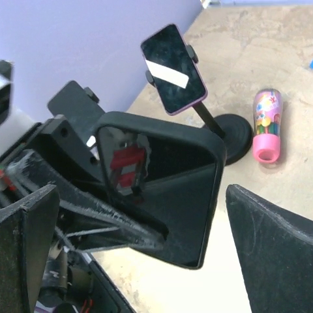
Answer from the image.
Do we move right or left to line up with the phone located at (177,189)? Looks like right.
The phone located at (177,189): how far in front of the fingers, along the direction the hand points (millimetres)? 12 mm more.
